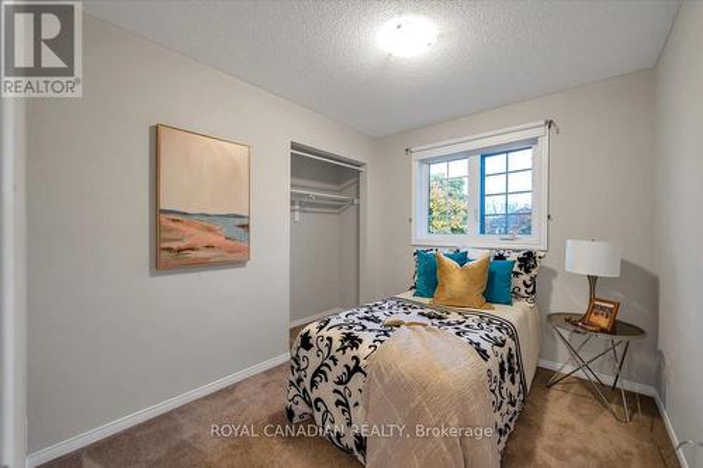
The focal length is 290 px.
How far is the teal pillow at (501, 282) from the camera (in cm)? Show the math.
Edges: (500, 259), (497, 304)
Actual size ≈ 36.9 cm
Apparent size = √((500 − 497)² + (304 − 259)²) = 45 px
Distance = focal length × actual size / apparent size = 290 × 36.9 / 45 = 237.8 cm
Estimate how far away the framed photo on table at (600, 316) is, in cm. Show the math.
Edges: (610, 299), (599, 331)
Actual size ≈ 23.0 cm
Apparent size = √((610 − 599)² + (331 − 299)²) = 34 px
Distance = focal length × actual size / apparent size = 290 × 23.0 / 34 = 196.2 cm
